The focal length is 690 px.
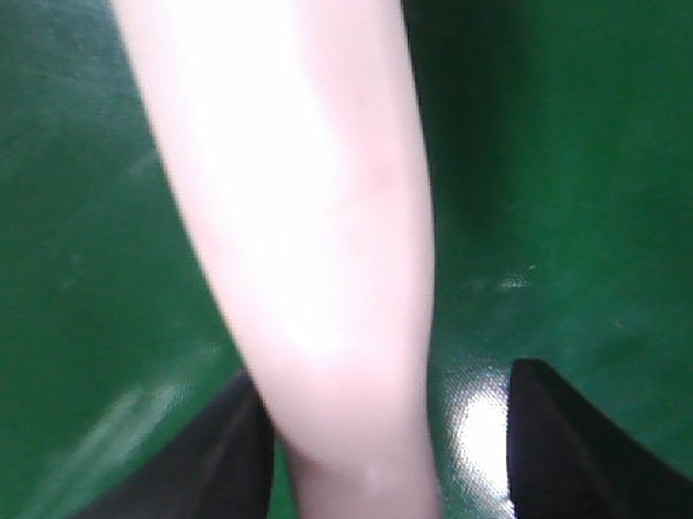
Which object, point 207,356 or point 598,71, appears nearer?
point 598,71

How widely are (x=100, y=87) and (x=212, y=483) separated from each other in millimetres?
104

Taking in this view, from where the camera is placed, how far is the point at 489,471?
0.184m

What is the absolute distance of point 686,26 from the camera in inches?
5.58

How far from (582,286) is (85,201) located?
12.0cm

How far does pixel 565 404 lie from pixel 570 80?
7.9cm

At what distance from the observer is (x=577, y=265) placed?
0.532 ft

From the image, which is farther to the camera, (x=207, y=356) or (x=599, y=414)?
(x=207, y=356)

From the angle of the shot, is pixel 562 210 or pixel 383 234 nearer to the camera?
pixel 383 234

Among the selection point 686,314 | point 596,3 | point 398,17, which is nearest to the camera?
point 398,17

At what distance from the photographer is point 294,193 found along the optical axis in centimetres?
9.3

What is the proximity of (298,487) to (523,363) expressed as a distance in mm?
43

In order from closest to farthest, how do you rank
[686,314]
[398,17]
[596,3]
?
[398,17]
[596,3]
[686,314]

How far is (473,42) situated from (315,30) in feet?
0.234

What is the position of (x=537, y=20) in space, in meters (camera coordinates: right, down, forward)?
(0.040, -0.051, 0.145)

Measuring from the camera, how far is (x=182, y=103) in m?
0.091

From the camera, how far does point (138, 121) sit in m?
0.160

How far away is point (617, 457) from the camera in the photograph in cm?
8.5

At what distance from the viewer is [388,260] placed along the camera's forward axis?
10.0 cm

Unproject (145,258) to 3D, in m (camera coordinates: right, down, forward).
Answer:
(-0.049, 0.000, 0.172)

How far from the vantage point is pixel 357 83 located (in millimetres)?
91

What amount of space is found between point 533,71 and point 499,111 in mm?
11

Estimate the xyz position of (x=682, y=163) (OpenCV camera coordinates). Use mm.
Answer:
(75, -21, 152)
